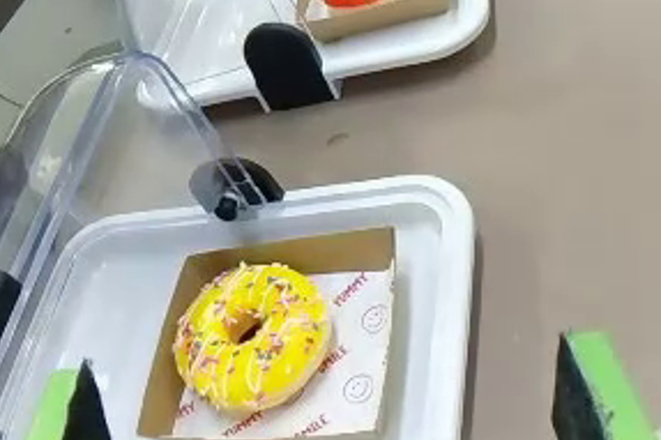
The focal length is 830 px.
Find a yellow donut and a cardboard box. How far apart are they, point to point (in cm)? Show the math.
Yellow donut: at (254, 337), depth ≈ 45.5 cm
Cardboard box: at (342, 401), depth ≈ 43.5 cm
Gap across the image ≈ 5.8 cm
Depth gap = 45.5 − 43.5 = 2.0 cm
Total distance = √(gap across the image² + depth gap²) = √(5.8² + 2.0²) = 6.1 cm
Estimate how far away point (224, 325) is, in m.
0.471
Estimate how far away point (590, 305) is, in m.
0.430
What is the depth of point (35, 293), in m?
0.333
